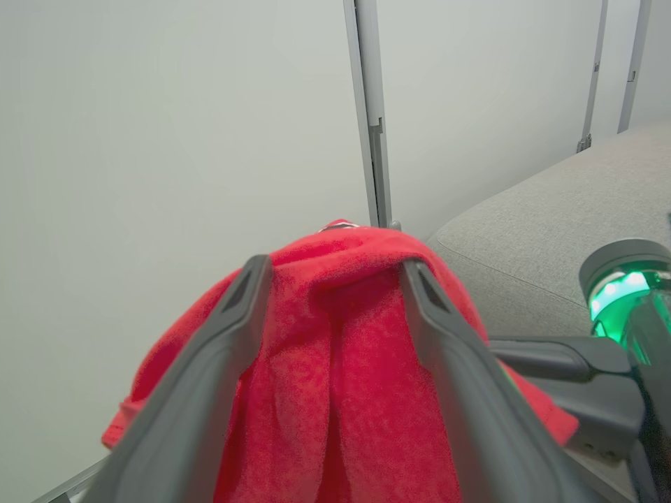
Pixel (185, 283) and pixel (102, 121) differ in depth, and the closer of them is pixel (102, 121).
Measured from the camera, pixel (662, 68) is 1067 millimeters away.
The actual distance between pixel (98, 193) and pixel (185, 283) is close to 201 millimeters.
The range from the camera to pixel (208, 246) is 621 millimeters.
